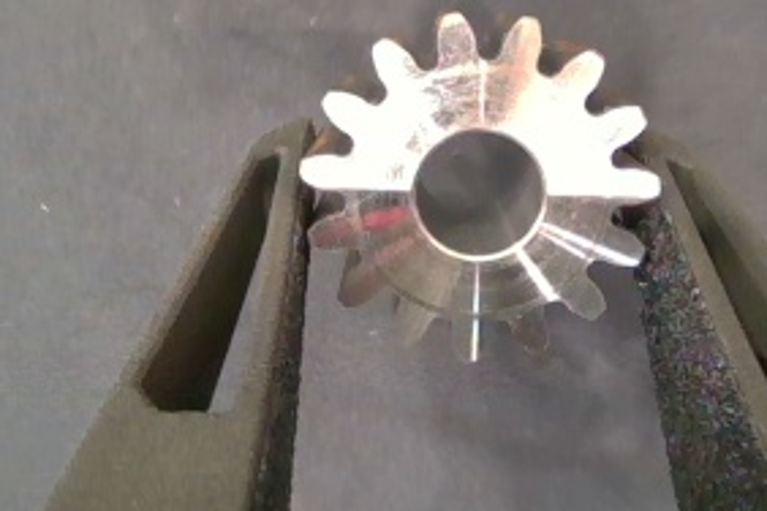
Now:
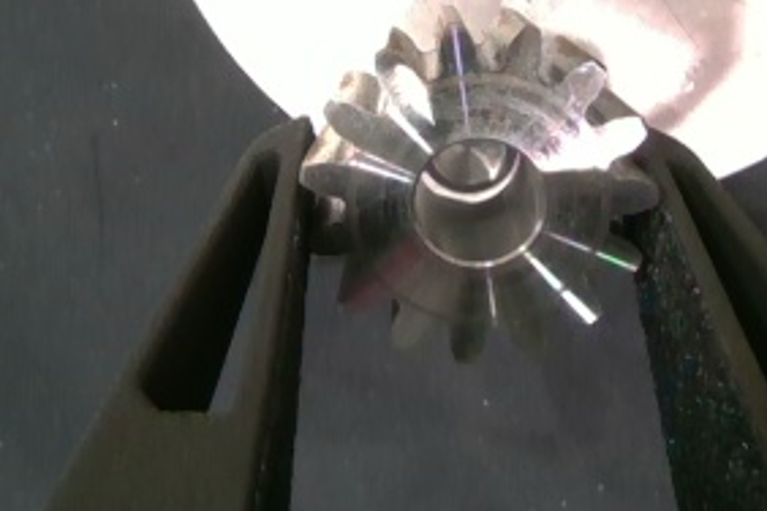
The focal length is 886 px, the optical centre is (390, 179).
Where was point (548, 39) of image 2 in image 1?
moved
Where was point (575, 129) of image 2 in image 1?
moved
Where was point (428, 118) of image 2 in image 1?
moved
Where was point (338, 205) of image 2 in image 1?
on the gripper
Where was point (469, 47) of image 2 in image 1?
moved
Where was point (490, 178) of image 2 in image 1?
moved
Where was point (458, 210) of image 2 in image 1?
moved
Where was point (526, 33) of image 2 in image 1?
moved
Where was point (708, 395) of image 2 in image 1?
on the gripper
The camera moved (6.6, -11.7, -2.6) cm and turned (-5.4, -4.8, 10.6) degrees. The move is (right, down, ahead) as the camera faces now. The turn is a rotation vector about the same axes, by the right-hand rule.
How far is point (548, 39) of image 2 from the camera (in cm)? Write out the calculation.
Same point in image 1: it moved, so can't triangulate
Depth by eye ≈ 11.4 cm
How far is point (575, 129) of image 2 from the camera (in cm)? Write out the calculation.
Same point in image 1: it moved, so can't triangulate
Depth by eye ≈ 10.6 cm
